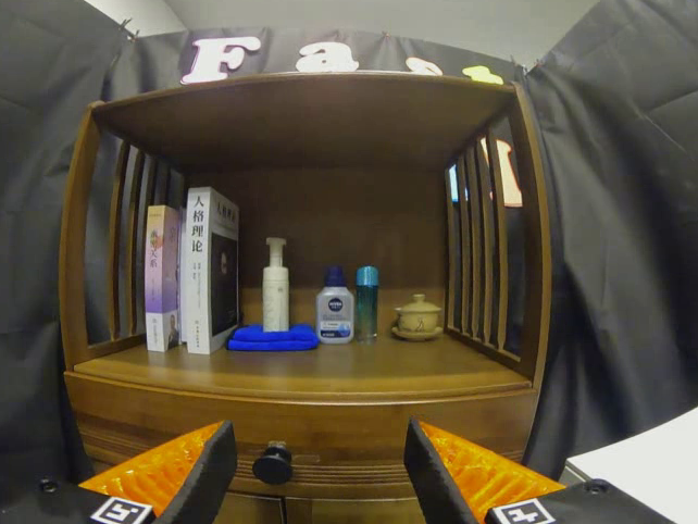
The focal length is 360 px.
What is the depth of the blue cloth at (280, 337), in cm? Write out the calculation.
Real span ≈ 12.8 cm
Edge pixels: (231, 337), (316, 337)
Span in the image = 316 - 231 = 85 px
Distance from the camera = focal length × real span / span in the image = 360 × 12.8 / 85 = 54.2 cm
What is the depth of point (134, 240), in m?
0.492
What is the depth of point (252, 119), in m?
0.439
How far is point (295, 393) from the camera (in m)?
0.336
